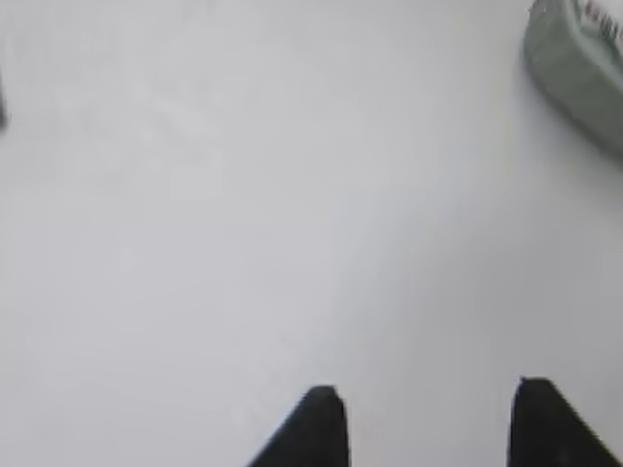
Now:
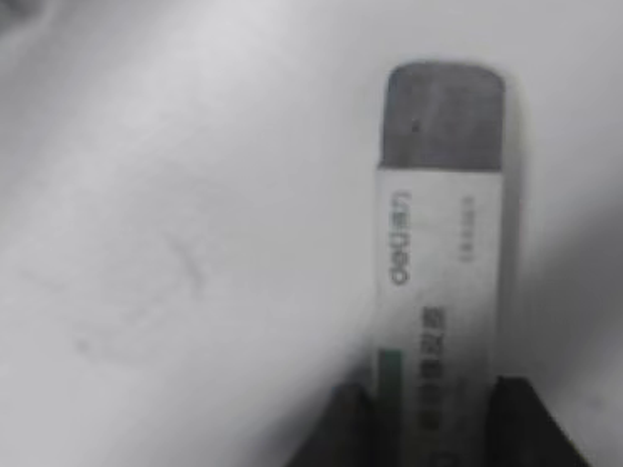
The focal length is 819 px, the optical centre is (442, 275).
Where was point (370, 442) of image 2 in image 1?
on the gripper
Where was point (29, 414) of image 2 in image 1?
out of view
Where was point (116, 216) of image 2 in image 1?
out of view
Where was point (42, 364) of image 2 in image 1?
out of view
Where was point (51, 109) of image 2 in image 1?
out of view
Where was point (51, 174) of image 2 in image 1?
out of view
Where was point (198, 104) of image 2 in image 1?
out of view
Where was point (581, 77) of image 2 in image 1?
out of view
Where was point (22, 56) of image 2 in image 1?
out of view
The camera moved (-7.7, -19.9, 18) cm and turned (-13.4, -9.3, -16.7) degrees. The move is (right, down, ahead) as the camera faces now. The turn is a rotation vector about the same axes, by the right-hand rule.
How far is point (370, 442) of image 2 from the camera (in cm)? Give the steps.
Same point in image 1: it moves with the camera, so can't triangulate
Depth by eye ≈ 10.4 cm
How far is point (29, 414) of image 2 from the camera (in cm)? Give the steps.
Same point in image 1: out of view, so can't triangulate
Depth by eye ≈ 12.5 cm
